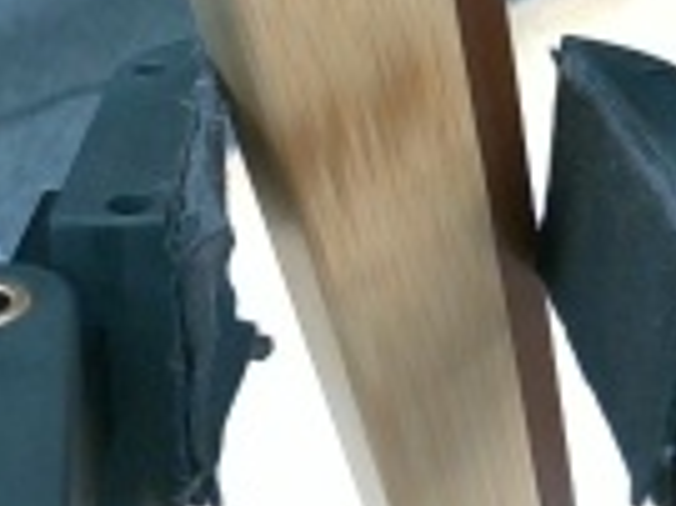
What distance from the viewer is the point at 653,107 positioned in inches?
3.77

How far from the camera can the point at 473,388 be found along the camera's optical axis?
0.381 ft

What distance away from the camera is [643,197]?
0.089m

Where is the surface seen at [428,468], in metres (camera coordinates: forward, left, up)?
(0.120, -0.010, -0.023)

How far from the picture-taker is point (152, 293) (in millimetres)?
81

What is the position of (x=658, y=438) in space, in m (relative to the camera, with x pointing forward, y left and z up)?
(0.090, -0.026, -0.015)

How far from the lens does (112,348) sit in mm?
82

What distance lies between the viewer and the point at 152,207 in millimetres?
81

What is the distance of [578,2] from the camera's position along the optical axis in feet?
1.214

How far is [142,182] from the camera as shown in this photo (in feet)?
0.277

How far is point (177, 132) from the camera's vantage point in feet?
0.302

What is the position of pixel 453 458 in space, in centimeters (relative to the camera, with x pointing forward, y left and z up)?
(12.1, -1.2, -2.2)
